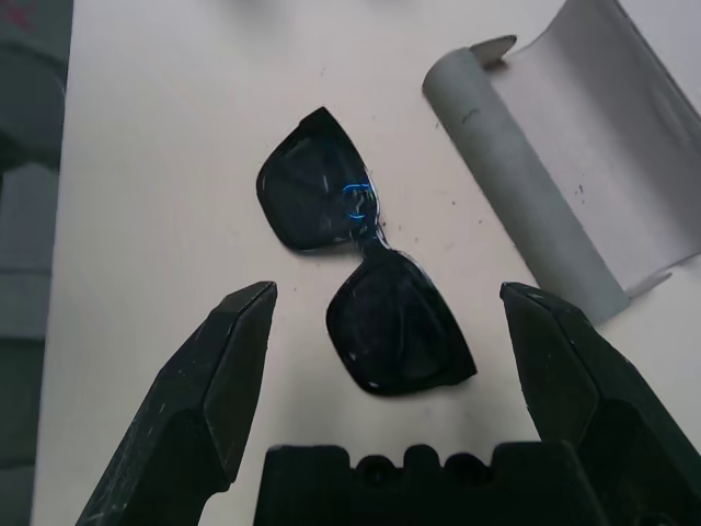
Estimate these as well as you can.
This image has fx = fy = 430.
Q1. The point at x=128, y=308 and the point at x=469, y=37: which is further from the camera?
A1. the point at x=469, y=37

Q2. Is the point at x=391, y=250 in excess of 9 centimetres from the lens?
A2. yes

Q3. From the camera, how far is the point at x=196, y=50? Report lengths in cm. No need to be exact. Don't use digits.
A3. twenty-three centimetres

